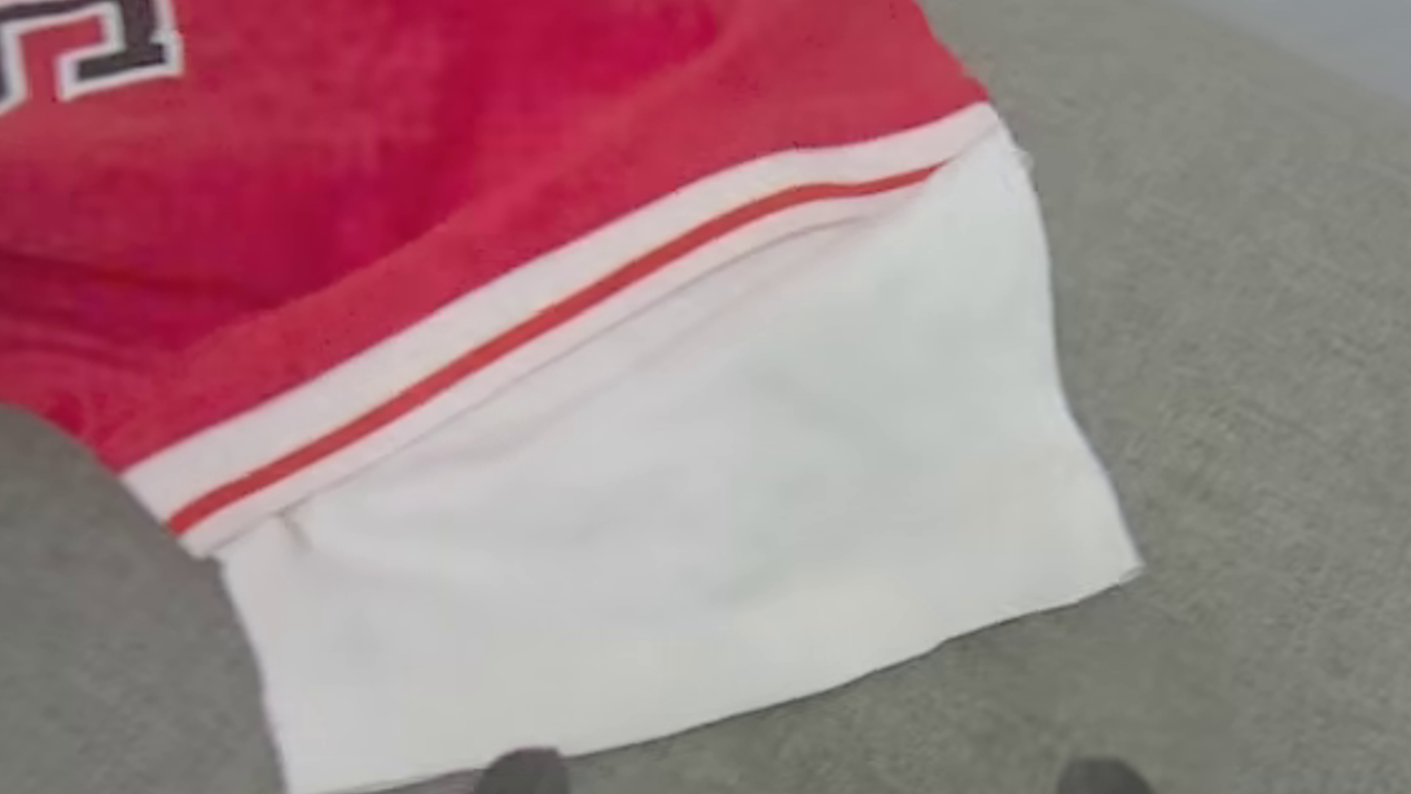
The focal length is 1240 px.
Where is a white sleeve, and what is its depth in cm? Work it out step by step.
Pixel: (668, 550)
Edges: (249, 646), (1056, 358)
Size in the image = √((1056 − 249)² + (646 − 358)²) = 857 px
True size ≈ 14.0 cm
Depth = focal length × true size ÷ size in the image = 1240 × 14.0 ÷ 857 = 20.3 cm
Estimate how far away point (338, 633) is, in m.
0.194
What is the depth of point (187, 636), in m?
0.199
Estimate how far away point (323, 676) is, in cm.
19.2
